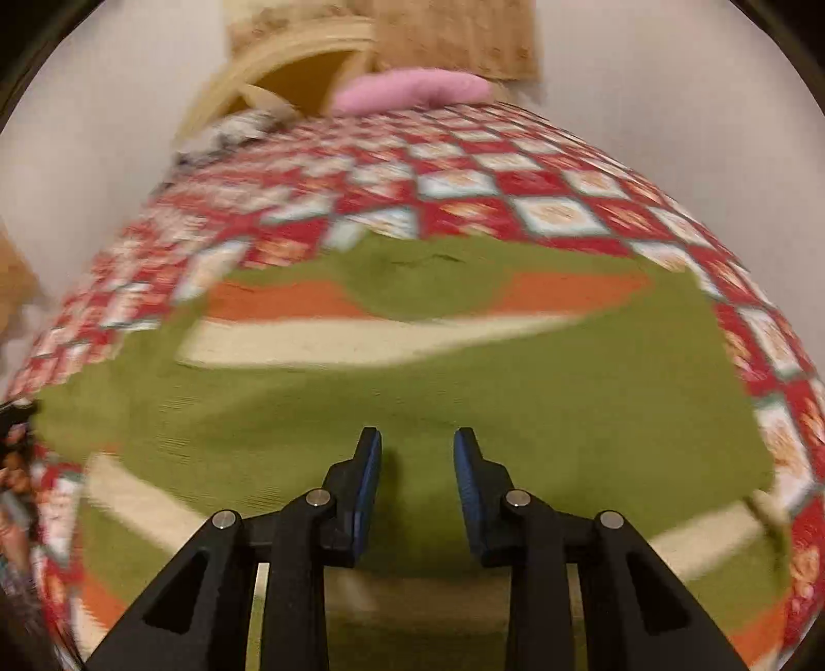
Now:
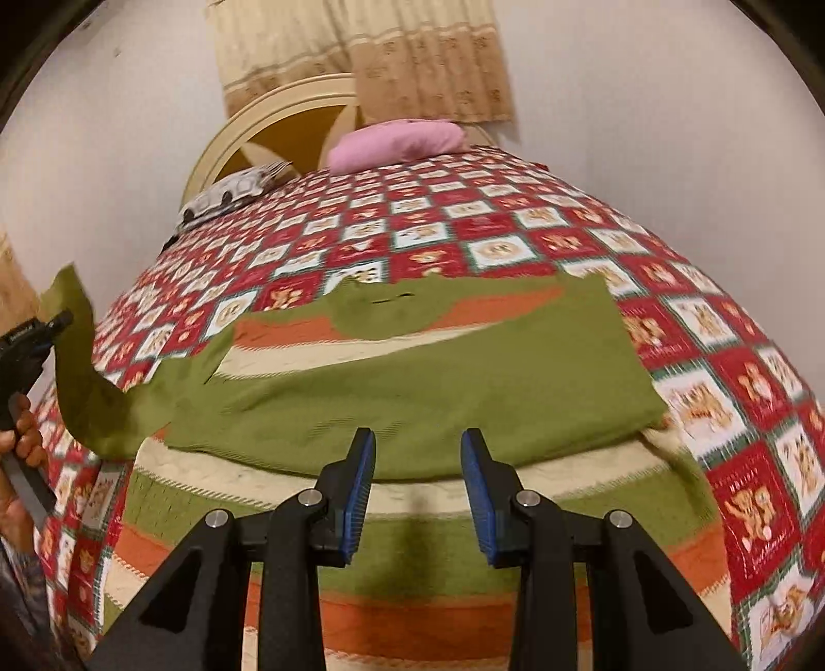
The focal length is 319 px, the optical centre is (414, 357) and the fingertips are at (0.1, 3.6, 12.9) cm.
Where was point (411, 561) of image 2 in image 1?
out of view
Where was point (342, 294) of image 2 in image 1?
[355, 250]
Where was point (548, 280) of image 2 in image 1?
[626, 262]
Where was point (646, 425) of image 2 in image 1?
[756, 484]
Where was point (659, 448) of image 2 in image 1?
[762, 512]
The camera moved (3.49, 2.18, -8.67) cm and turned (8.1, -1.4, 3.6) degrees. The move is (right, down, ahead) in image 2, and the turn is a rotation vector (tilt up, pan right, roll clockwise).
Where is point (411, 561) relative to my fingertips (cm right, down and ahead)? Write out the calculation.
Match in image 1: out of view, so can't triangulate
Depth: about 13.6 cm
Right of the camera: about -0.1 cm
Down from the camera: about 10.2 cm
From the fingertips = (right, down, depth) - fingertips = (-0.1, 10.2, 13.6) - (0.1, 3.6, 12.9) = (-0.2, 6.6, 0.7) cm
Between the fingers? no
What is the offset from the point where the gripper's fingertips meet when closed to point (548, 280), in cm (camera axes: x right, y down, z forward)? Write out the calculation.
Match in image 1: (626, 262)
Lens distortion: too large to triangulate
Depth: about 29.8 cm
Right of the camera: about 13.7 cm
Down from the camera: about -7.9 cm
From the fingertips = (right, down, depth) - fingertips = (13.7, -7.9, 29.8) - (0.1, 3.6, 12.9) = (13.6, -11.5, 16.9) cm
Between the fingers? no
